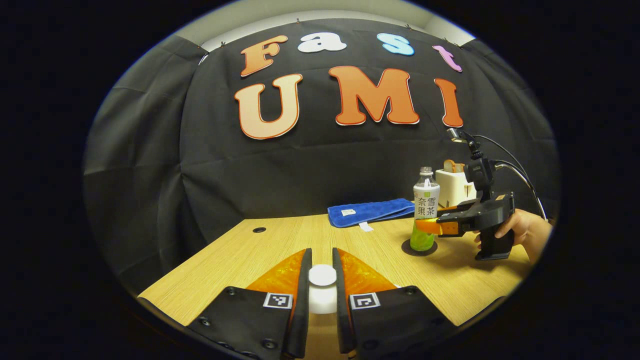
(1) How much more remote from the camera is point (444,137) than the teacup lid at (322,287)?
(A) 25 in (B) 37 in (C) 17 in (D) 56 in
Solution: C
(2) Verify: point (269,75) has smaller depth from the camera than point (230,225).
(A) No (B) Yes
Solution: B
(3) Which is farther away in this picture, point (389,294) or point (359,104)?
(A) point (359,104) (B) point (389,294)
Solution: A
